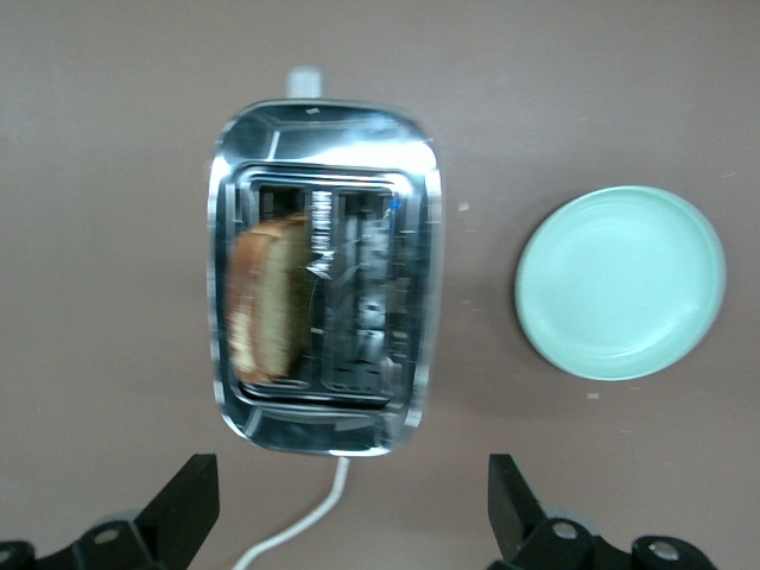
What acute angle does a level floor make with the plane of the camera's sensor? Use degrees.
11 degrees
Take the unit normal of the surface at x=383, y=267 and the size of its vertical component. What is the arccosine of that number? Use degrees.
15 degrees
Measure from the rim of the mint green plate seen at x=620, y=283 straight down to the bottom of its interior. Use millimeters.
15 millimeters
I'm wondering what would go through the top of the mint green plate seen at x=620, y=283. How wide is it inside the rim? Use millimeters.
188 millimeters
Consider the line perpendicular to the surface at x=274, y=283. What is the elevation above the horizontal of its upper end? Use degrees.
12 degrees
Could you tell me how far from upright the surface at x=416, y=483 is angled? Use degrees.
90 degrees
